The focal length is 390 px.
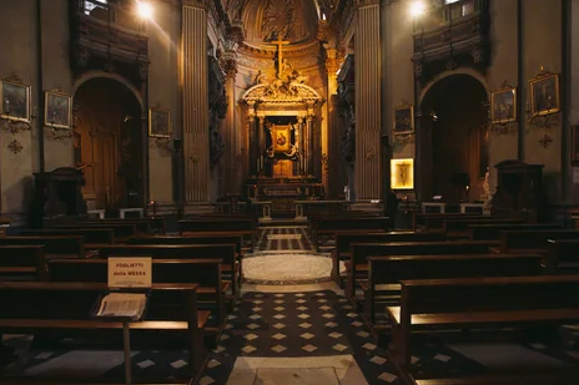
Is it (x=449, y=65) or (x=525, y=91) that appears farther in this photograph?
(x=449, y=65)

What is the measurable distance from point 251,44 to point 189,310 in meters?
23.1

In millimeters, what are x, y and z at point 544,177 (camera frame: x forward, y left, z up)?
(10743, -7068, 406)

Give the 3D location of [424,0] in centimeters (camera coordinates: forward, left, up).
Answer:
(1498, -516, 730)

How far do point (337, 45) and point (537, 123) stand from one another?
41.3 feet

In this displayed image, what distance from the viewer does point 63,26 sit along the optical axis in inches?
467

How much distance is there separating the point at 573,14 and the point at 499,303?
35.3 feet

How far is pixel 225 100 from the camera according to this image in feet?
63.3

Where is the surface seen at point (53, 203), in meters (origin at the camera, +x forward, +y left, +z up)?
(10.42, 6.34, -0.31)

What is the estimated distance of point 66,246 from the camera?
612 cm

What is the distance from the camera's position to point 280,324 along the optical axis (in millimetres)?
5032

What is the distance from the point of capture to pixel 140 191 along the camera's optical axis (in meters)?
15.0

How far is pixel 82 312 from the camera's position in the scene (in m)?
3.15

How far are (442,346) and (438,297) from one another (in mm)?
1319

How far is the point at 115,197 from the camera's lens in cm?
1604

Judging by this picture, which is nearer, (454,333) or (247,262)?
(454,333)

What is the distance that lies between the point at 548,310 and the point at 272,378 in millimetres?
2480

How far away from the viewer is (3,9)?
10248 millimetres

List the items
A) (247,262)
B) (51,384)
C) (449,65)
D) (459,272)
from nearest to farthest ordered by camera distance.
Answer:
(51,384) < (459,272) < (247,262) < (449,65)

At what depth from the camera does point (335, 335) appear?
4604mm

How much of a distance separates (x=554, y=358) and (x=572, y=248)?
1.77m

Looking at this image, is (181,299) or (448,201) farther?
(448,201)

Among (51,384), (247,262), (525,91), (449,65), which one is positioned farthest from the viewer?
(449,65)
